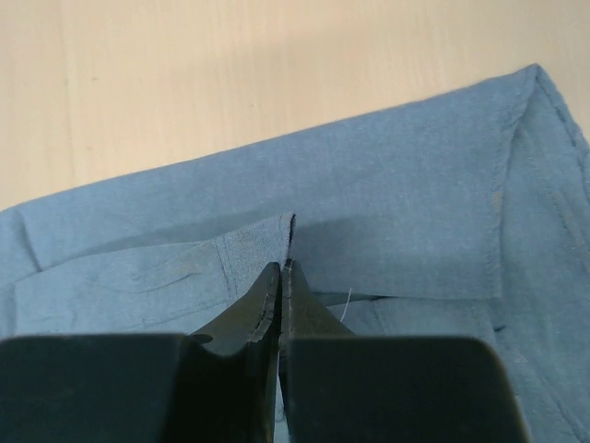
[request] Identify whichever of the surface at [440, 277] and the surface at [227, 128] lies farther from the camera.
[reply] The surface at [227, 128]
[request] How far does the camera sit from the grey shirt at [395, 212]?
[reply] 0.198 m
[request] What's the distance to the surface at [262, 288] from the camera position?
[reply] 0.111 m
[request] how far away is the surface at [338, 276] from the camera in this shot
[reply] 0.203 m
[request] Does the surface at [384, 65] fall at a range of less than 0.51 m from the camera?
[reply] Yes
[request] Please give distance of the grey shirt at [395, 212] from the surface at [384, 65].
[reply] 0.084 m
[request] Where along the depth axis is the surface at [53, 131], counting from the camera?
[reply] 0.256 m
